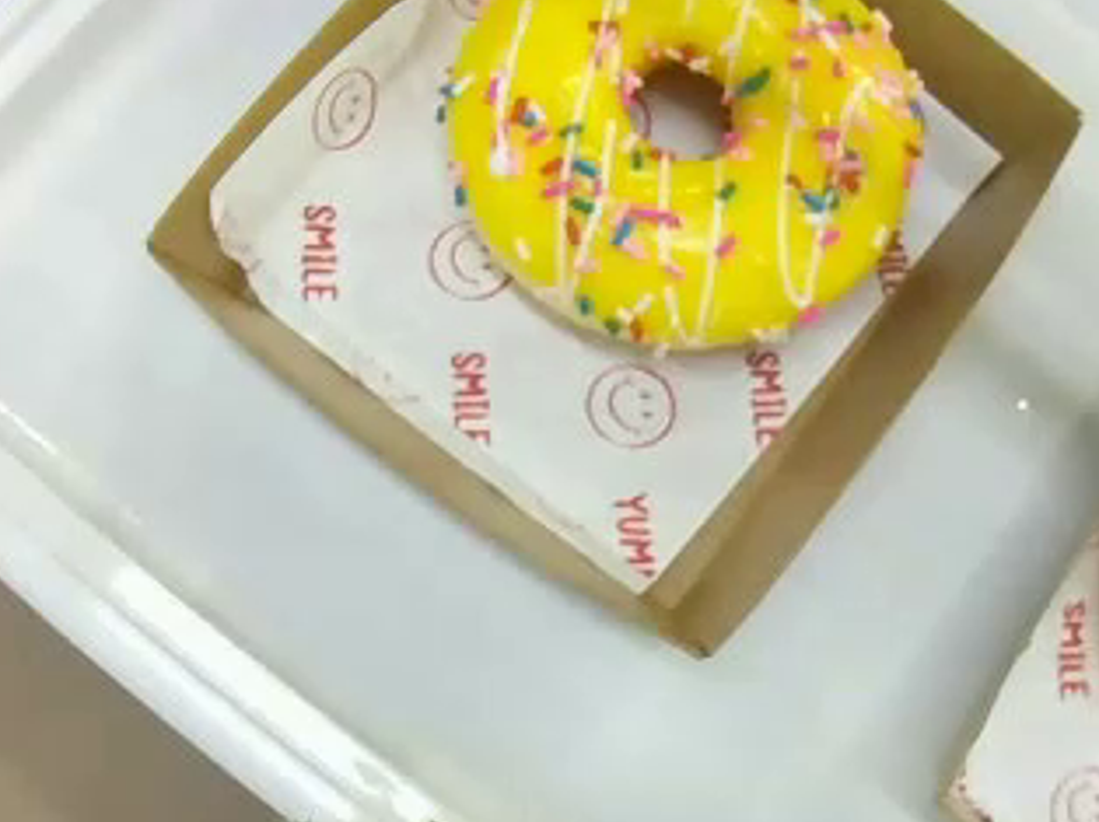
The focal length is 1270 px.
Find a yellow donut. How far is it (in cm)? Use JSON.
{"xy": [659, 250], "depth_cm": 22.6}
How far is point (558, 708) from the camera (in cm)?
24.2
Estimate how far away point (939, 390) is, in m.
0.262
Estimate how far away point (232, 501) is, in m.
0.241
